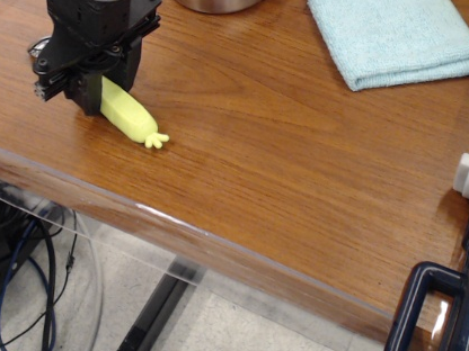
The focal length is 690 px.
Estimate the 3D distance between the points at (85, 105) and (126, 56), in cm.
4.2
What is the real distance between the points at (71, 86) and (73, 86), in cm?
0.3
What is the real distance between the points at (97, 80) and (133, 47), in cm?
3.3
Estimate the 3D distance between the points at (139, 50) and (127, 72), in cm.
1.9
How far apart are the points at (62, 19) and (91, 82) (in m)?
0.043
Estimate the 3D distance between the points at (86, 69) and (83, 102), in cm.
2.8
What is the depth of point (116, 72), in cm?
47.1
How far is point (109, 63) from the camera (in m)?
0.470
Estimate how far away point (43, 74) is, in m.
0.399
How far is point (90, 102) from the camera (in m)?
0.446
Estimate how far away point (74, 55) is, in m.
0.410
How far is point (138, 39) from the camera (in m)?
0.448
